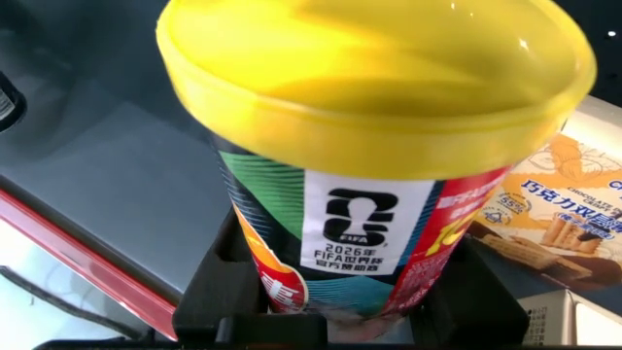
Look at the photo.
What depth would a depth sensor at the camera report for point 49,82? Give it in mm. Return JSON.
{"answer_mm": 324}
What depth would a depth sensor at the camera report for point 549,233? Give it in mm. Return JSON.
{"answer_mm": 210}
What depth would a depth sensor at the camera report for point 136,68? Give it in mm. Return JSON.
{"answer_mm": 337}
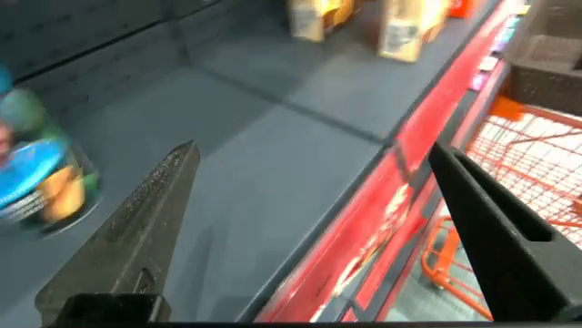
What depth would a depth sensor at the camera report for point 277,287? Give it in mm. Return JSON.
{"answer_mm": 192}
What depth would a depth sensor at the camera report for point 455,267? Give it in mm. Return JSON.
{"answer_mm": 1028}
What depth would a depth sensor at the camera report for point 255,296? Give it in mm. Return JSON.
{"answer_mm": 188}
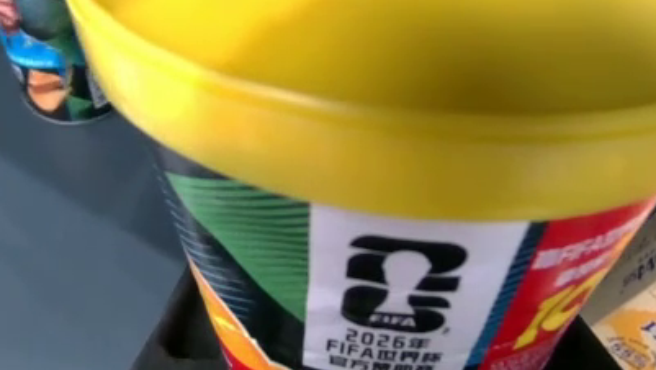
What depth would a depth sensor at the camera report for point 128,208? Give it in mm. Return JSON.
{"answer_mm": 305}
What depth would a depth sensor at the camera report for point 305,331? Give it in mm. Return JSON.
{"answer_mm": 57}
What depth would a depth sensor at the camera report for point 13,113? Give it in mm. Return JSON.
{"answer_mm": 348}
